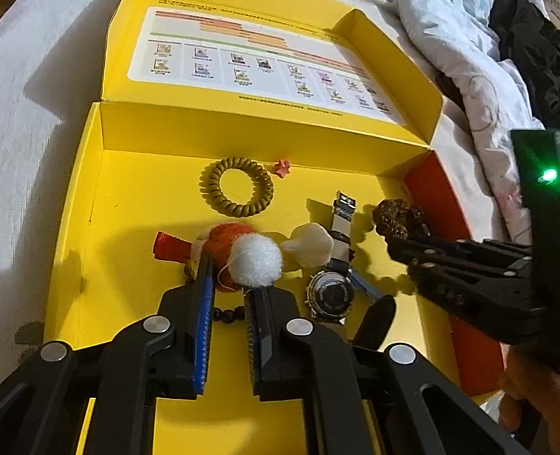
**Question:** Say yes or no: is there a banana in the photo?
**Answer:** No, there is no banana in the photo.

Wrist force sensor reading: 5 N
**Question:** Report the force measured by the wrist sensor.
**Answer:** The wrist force sensor reads 5 N.

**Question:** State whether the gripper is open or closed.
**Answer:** The gripper looks slightly open, with a narrow gap between its fingers.

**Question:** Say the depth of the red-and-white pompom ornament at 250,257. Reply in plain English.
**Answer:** Approximately 0.103 m.

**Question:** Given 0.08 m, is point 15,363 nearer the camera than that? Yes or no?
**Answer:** no

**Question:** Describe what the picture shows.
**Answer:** A black gripper reaches into a yellow box holding a wristwatch, a coiled ring and other small items, while another black device is visible on the right.

